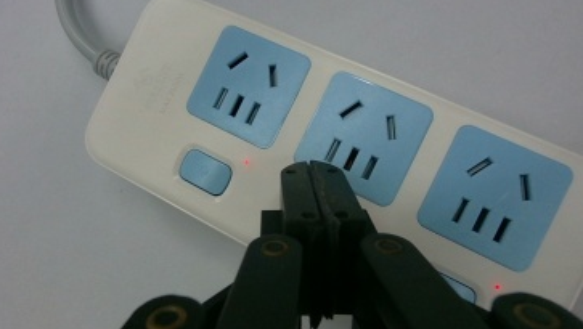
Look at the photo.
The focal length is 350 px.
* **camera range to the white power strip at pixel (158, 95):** 12 cm
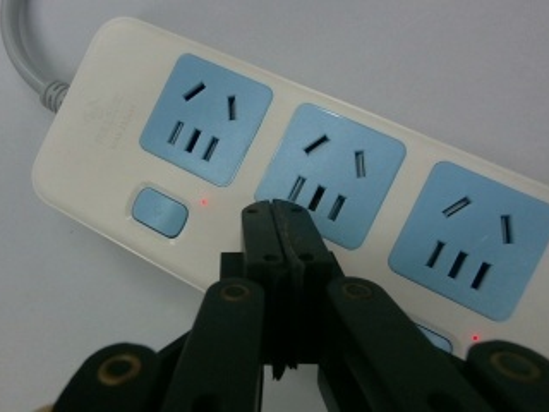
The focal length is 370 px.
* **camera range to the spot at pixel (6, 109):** 15 cm
